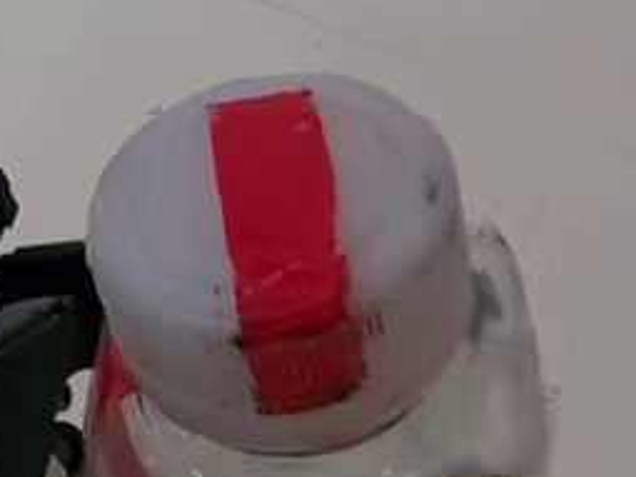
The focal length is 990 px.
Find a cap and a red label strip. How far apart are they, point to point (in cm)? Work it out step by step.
Cap: at (280, 265), depth ≈ 8.7 cm
Red label strip: at (268, 141), depth ≈ 9.6 cm
Gap across the image ≈ 1.2 cm
Depth gap = 9.6 - 8.7 = 0.9 cm
Total distance = √(gap across the image² + depth gap²) = √(1.2² + 0.9²) = 1.5 cm
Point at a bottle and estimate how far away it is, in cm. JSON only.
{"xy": [318, 358], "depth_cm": 8.9}
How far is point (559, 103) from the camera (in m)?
0.35
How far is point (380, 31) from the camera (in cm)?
40.6
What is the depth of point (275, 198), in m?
0.09
